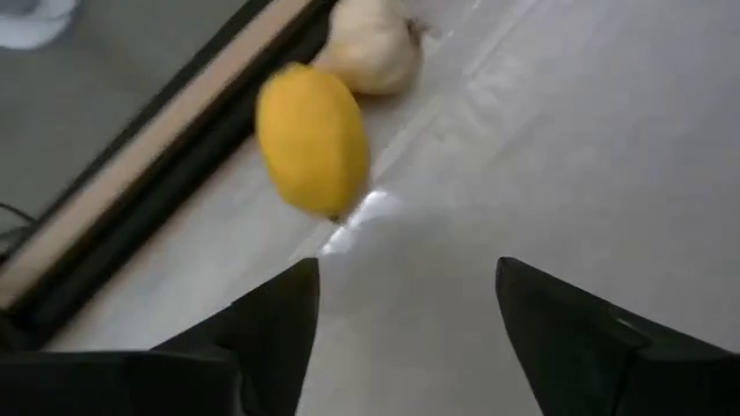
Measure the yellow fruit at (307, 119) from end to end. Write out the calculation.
Real size ≈ 6.9 cm
Opposite edges: (295, 64), (330, 216)
Size in pixels = √((330 − 295)² + (216 − 64)²) = 156 px
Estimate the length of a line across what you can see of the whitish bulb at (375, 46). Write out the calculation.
Real size ≈ 4.3 cm
Opposite edges: (326, 44), (420, 48)
Size in pixels = √((420 − 326)² + (48 − 44)²) = 94 px
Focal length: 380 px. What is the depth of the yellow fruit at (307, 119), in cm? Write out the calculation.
Distance from the camera = focal length × real size / size in pixels = 380 × 6.9 / 156 = 16.8 cm
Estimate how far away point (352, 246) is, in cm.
19.6
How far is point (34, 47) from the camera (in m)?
1.089
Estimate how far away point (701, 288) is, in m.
0.192
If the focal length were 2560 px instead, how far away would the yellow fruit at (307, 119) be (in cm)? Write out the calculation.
Distance from the camera = focal length × real size / size in pixels = 2560 × 6.9 / 156 = 113.2 cm
